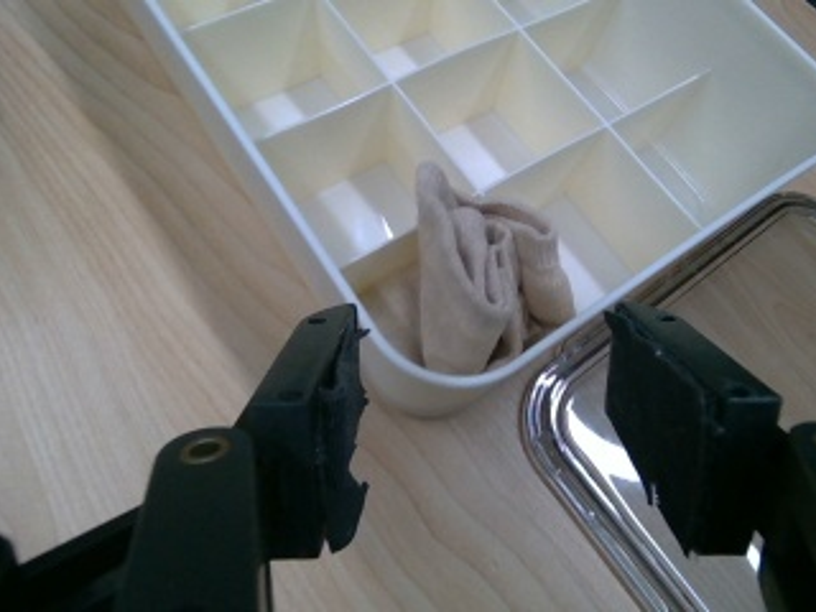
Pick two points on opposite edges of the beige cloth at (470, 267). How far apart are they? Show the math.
Actual size ≈ 4.5 cm
Opposite edges: (421, 269), (559, 265)
Size in the image = √((559 − 421)² + (269 − 265)²) = 138 px
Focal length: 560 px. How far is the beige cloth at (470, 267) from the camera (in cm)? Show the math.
Depth = focal length × actual size / size in the image = 560 × 4.5 / 138 = 18.3 cm
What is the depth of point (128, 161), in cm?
23.8
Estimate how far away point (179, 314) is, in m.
0.216
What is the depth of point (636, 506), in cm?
20.9
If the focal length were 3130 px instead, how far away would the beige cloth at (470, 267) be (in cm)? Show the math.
Depth = focal length × actual size / size in the image = 3130 × 4.5 / 138 = 102.1 cm
